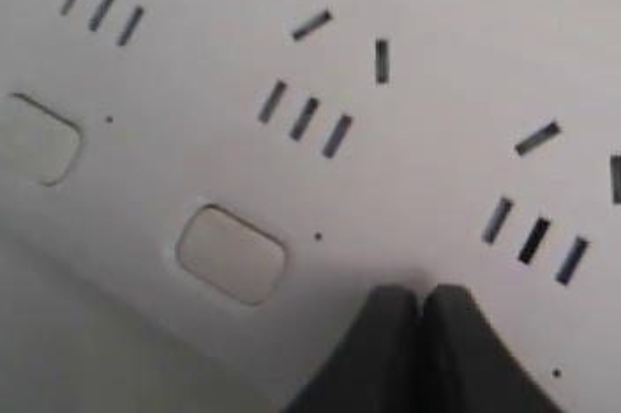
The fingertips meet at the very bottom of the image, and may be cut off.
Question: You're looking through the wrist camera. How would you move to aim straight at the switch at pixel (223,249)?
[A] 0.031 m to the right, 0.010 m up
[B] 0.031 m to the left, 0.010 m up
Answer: [B] 0.031 m to the left, 0.010 m up

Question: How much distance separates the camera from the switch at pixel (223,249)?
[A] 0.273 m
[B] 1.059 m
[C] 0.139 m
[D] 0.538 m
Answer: [C] 0.139 m

